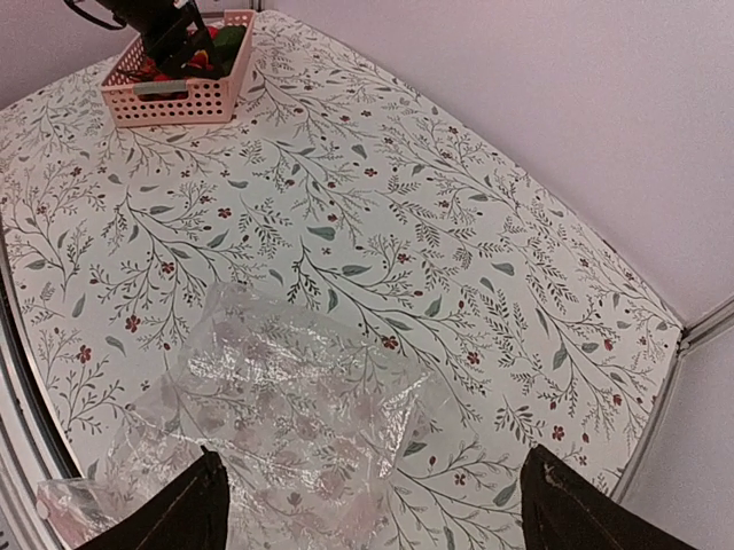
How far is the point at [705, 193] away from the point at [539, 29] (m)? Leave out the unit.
0.331
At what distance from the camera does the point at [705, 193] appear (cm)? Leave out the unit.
39.2
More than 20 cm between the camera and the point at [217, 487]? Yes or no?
No
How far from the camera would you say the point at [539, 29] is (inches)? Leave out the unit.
17.7
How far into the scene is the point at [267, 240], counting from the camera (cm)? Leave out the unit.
42.8
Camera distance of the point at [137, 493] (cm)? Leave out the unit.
26.2
